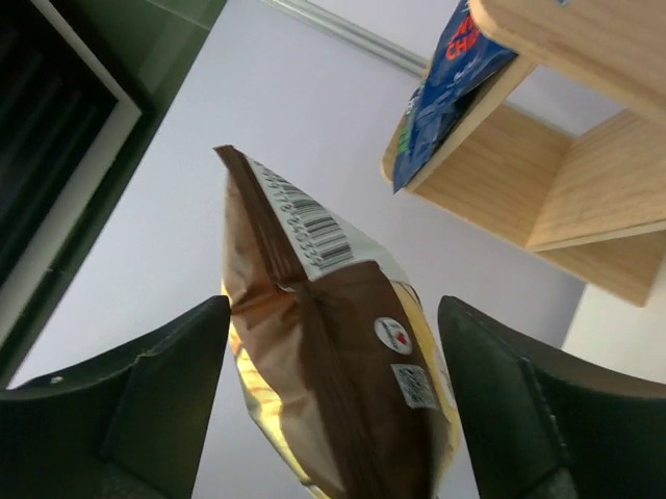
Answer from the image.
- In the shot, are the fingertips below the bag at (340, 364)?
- No.
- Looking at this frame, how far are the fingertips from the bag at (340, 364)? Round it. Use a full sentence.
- The bag at (340, 364) sits 0.03 metres from the gripper's fingertips.
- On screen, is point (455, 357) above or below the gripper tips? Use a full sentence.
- In the image, point (455, 357) is below the gripper tips.
